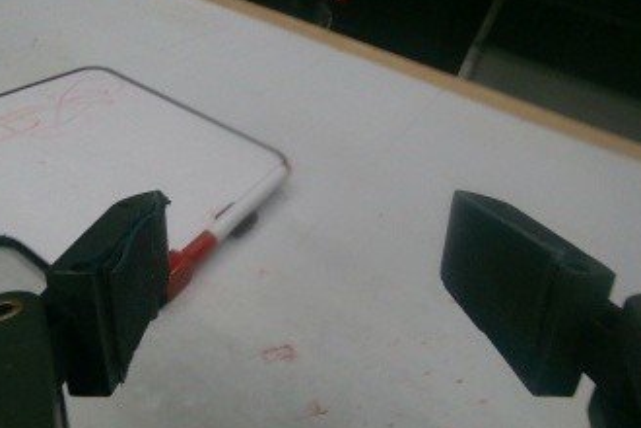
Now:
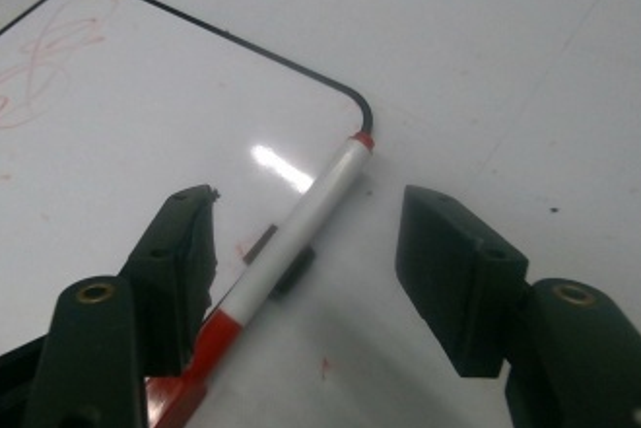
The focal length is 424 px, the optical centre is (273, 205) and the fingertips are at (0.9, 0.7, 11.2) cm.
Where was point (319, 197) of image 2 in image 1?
[259, 190]
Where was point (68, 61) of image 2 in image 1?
[88, 109]
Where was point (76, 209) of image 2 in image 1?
[99, 185]
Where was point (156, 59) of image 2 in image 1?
[152, 118]
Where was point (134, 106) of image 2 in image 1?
[138, 139]
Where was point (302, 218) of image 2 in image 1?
[249, 198]
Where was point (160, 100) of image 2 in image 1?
[156, 138]
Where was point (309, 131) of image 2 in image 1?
[247, 165]
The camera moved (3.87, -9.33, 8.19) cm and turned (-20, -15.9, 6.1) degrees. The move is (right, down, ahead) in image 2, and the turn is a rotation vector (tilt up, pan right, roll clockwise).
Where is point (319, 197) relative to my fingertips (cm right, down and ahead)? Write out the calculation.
In image 1: (259, 190)
Lens distortion: small
Corrected for the turn = (259, 190) rotated by (20, 15.9, -6.1) degrees = (373, 25)
Disparity in y = 25 - 197 = -172 px
Pixels from centre = 25 - 205 = -180 px
Depth = (focal length * move down - pixels from centre * move ahead) / disparity = (424 * (-9.33) - (-180) * 8.19) / (-172) = (-3955.92 - (-1474.2)) / (-172) = -2481.72 / (-172) = 14.4 cm
Right of the camera = (x - centre x) * depth / focal length = (319 - 273) * 14.4 / 424 = 1.6 cm
Down from the camera = (y - centre y) * depth / focal length = (197 - 205) * 14.4 / 424 = -0.3 cm
From the fingertips = (right, down, depth) - fingertips = (1.6, -0.3, 14.4) - (0.9, 0.7, 11.2) = (0.7, -1.0, 3.2) cm
Between the fingers? no
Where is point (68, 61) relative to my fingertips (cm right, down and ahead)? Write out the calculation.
In image 1: (88, 109)
Lens distortion: small
Corrected for the turn = (88, 109) rotated by (20, 15.9, -6.1) degrees = (183, -35)
Disparity in x = 183 - 68 = 115 px
Pixels from centre = 183 - 273 = -90 px
Depth = (focal length * move right - pixels from centre * move ahead) / disparity = (424 * 3.87 - (-90) * 8.19) / 115 = (1640.88 - (-737.1)) / 115 = 2377.98 / 115 = 20.7 cm
Right of the camera = (x - centre x) * depth / focal length = (68 - 273) * 20.7 / 424 = -10.0 cm
Down from the camera = (y - centre y) * depth / focal length = (61 - 205) * 20.7 / 424 = -7.0 cm
From the fingertips = (right, down, depth) - fingertips = (-10.0, -7.0, 20.7) - (0.9, 0.7, 11.2) = (-10.9, -7.7, 9.5) cm
Between the fingers? no
